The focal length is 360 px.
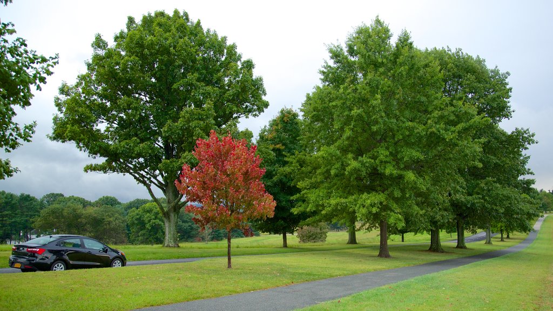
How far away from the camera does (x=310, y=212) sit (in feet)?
112

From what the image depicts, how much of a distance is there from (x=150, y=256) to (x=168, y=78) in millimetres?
13247

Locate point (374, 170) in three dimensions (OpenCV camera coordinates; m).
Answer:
(7.01, 1.06, 25.73)

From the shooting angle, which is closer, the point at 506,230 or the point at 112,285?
the point at 112,285

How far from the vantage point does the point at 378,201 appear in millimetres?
22266

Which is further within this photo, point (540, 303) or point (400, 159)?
point (400, 159)

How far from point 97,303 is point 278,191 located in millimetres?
26566

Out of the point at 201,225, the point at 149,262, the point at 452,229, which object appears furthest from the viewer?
the point at 452,229

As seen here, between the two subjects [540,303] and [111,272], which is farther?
[111,272]

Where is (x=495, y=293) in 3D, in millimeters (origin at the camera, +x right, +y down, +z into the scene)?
(7044, 4456, 11570)

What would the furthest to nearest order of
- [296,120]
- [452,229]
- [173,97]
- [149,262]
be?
[452,229], [296,120], [173,97], [149,262]

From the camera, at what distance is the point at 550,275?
18.3m

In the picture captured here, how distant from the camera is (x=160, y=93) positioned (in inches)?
1102

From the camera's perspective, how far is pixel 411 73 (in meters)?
25.2

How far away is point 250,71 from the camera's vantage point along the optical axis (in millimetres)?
29859

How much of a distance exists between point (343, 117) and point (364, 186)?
17.4ft

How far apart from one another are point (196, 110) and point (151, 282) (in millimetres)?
15084

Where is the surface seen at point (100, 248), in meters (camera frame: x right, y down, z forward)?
(-7.70, 4.06, 15.76)

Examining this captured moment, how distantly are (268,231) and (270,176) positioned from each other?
5.69m

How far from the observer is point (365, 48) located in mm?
26203

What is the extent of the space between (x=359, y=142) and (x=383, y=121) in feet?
10.3

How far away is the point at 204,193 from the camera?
50.3 feet

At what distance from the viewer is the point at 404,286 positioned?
486 inches
